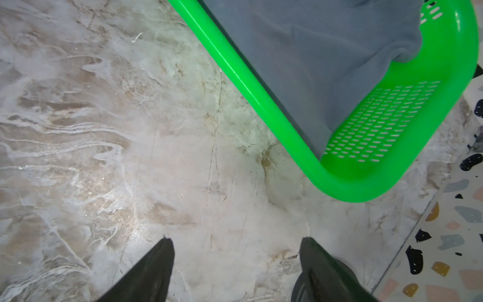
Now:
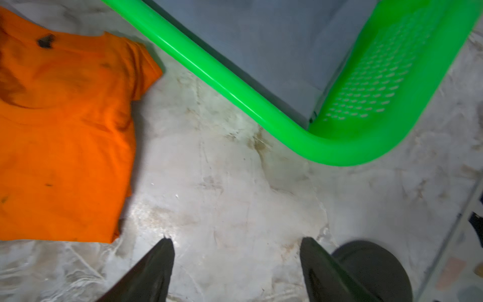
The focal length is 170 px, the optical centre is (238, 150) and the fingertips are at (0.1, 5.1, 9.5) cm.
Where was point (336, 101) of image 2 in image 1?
[336, 139]
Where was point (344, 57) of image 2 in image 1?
[353, 108]
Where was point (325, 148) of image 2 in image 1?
[333, 183]
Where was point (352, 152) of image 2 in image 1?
[354, 191]
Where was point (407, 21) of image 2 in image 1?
[400, 92]
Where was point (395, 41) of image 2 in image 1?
[389, 105]
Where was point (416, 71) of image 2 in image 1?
[406, 137]
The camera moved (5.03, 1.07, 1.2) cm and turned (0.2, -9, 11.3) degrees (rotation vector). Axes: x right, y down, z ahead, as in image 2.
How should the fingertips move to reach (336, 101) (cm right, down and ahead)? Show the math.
Same point in image 1: (336, 139)
Lens distortion: small
Without the rotation = (336, 139) rotated by (-0.2, 9, -11.3) degrees = (371, 114)
Parallax in x = 371 - 336 = 35 px
Pixels from centre = 371 - 238 = 133 px
Depth = (focal length * move right - pixels from centre * move ahead) / parallax = (170 * 5.03 - 133 * 1.2) / 35 = (855.1 - 159.6) / 35 = 695.5 / 35 = 19.9 cm
Right of the camera ~ 11.5 cm
Down from the camera ~ -5.3 cm
Offset = (right, down, depth) - fingertips = (11.5, -5.3, 19.9) - (0.1, 5.1, 9.5) = (11.4, -10.4, 10.4) cm
Would closing now pinch that exact spot? no
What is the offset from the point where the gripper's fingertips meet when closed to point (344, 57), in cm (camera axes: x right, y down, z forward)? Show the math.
Same point in image 1: (353, 108)
Lens distortion: small
Without the rotation = (353, 108) rotated by (-0.2, 9, -11.3) degrees = (384, 76)
Parallax in x = 384 - 344 = 40 px
Pixels from centre = 384 - 238 = 146 px
Depth = (focal length * move right - pixels from centre * move ahead) / parallax = (170 * 5.03 - 146 * 1.2) / 40 = (855.1 - 175.2) / 40 = 679.9 / 40 = 17.0 cm
Right of the camera ~ 10.7 cm
Down from the camera ~ -8.7 cm
Offset = (right, down, depth) - fingertips = (10.7, -8.7, 17.0) - (0.1, 5.1, 9.5) = (10.6, -13.8, 7.5) cm
Would closing now pinch that exact spot? no
